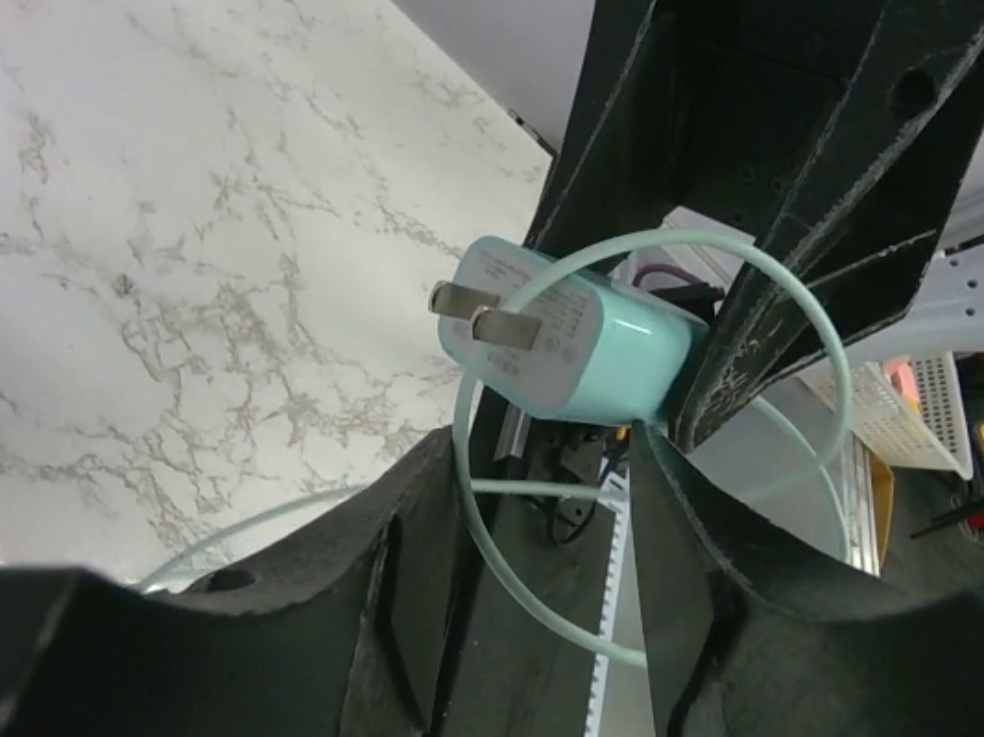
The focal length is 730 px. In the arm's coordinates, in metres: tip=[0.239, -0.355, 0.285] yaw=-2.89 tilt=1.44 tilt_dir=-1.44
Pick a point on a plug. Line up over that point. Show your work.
Plug: at (595, 355)
Where the gripper would land: (146, 614)
Gap right in the picture ≈ -0.011 m, ignoring height (the point only appears right of the landing spot because of the viewpoint)
Gap up in the picture ≈ 0.004 m
Picture right, in the arm's axes = (cos(yaw), sin(yaw)) = (cos(-2.89), sin(-2.89)) = (-0.969, -0.249)
Picture up, in the arm's axes = (-sin(yaw), cos(yaw)) = (0.249, -0.969)
Move = gap right * picture right + gap up * picture up = -0.011 * (-0.969, -0.249) + 0.004 * (0.249, -0.969) = (0.012, -0.001) m
Target = tip + move = (0.239, -0.355) + (0.012, -0.001) = (0.251, -0.356) m
Length of the move = sqrt(0.012^2 + (-0.001)^2) = 0.012 m
Lined up before moving (within 0.02 m)? 0.012 < 0.02, so yes
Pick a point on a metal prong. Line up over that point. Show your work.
Metal prong: at (495, 327)
Where the gripper would land: (146, 614)
Gap right in the picture ≈ -0.024 m, ignoring height (the point only appears right of the landing spot because of the viewpoint)
Gap up in the picture ≈ 0.009 m
Picture right, in the arm's axes = (cos(yaw), sin(yaw)) = (cos(-2.89), sin(-2.89)) = (-0.969, -0.249)
Picture up, in the arm's axes = (-sin(yaw), cos(yaw)) = (0.249, -0.969)
Move = gap right * picture right + gap up * picture up = -0.024 * (-0.969, -0.249) + 0.009 * (0.249, -0.969) = (0.025, -0.003) m
Target = tip + move = (0.239, -0.355) + (0.025, -0.003) = (0.264, -0.358) m
Length of the move = sqrt(0.025^2 + (-0.003)^2) = 0.025 m
Lined up before moving (within 0.02 m)? 0.025 >= 0.02, so no
